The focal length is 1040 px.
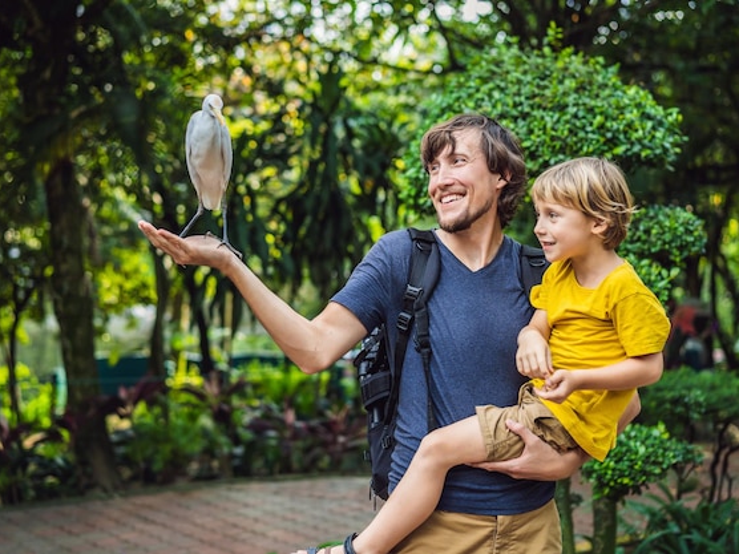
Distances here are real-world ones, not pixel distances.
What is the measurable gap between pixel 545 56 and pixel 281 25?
4.29 m

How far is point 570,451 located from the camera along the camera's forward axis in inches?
91.0

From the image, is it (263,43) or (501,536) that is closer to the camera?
(501,536)

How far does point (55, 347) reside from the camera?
18622mm

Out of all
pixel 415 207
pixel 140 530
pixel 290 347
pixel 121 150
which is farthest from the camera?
pixel 121 150

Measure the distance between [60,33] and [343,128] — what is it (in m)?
2.40

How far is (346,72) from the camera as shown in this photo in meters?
9.58

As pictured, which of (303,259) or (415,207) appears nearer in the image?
(415,207)

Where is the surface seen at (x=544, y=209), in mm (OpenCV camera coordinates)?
(394, -153, 2342)

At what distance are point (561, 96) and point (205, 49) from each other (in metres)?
5.19

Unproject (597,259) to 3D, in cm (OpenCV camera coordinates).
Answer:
(52, -4, 235)

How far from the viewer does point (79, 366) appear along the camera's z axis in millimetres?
7836

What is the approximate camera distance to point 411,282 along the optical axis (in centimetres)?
238

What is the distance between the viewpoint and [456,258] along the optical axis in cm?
243

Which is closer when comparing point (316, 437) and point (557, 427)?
point (557, 427)

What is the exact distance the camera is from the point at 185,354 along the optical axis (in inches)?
599

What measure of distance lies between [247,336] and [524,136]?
17371 mm

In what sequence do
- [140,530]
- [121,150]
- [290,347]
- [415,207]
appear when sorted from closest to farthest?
[290,347] → [415,207] → [140,530] → [121,150]

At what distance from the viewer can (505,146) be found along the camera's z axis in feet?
8.01

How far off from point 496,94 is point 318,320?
7.86 feet

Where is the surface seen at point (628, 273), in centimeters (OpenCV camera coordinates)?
(57, -1, 230)

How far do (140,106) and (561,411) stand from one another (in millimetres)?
5565

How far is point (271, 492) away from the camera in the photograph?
785cm
